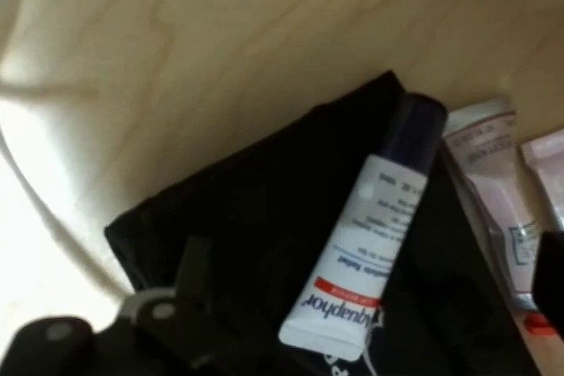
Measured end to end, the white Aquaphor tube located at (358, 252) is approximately 9 centimeters.
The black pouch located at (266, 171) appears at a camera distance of 18 centimeters.
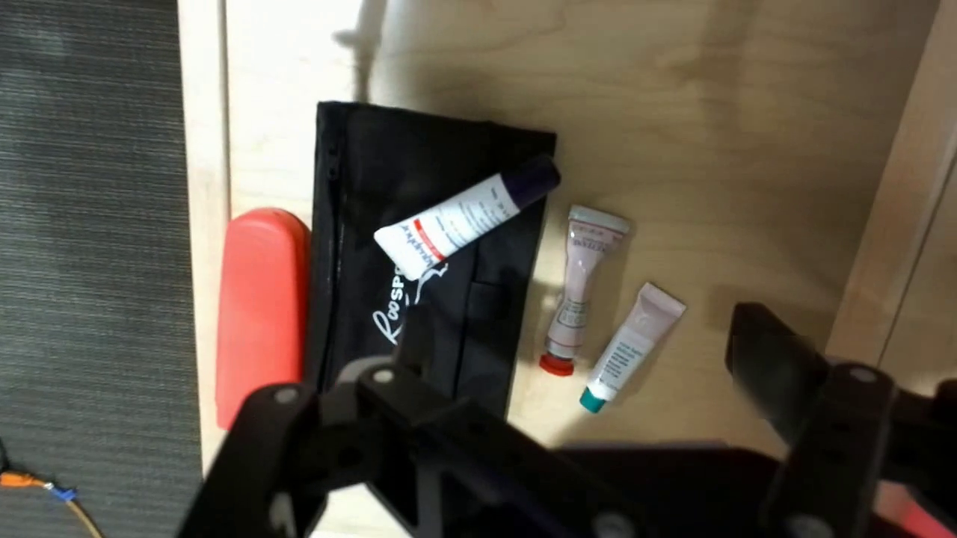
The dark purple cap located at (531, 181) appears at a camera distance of 22 centimeters.
